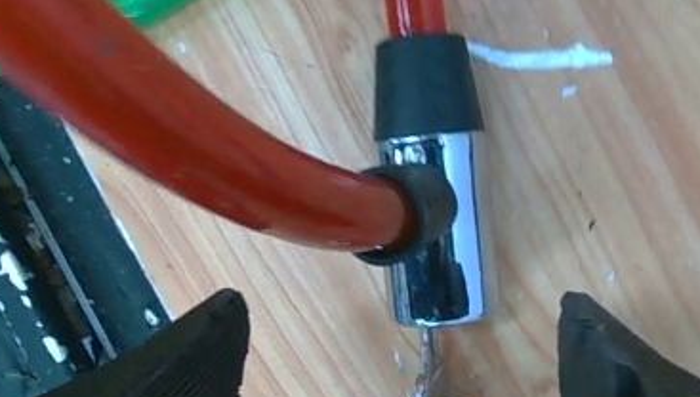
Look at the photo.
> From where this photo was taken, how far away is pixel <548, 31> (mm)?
Depth: 180 millimeters.
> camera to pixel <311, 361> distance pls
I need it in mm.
It's about 201 millimeters away.
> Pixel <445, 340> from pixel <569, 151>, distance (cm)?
That's roughly 5.2 centimeters.
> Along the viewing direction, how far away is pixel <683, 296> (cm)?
Depth: 17.5 centimeters.
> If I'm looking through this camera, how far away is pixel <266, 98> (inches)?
Roughly 7.9 inches.
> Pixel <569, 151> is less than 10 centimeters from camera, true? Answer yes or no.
No
